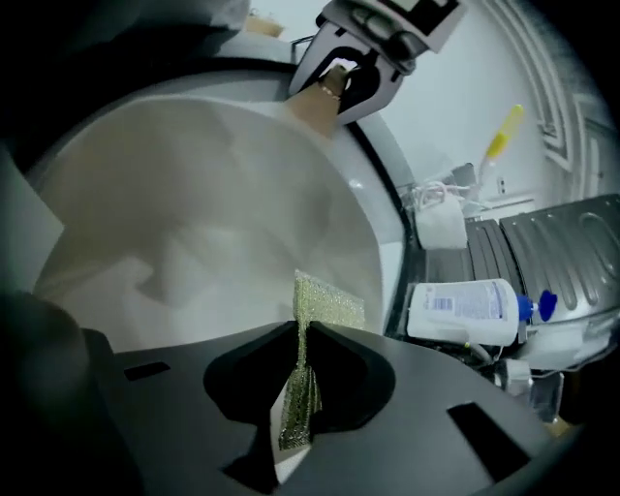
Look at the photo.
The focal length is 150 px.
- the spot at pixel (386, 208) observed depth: 22.5 centimetres.
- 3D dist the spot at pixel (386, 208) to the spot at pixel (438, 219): 10.3 centimetres.
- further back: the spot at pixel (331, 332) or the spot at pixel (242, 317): The spot at pixel (242, 317).
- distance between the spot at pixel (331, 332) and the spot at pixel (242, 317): 9.7 centimetres.
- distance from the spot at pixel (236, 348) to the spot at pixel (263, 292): 9.2 centimetres.
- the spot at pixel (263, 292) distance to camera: 15.2 centimetres.
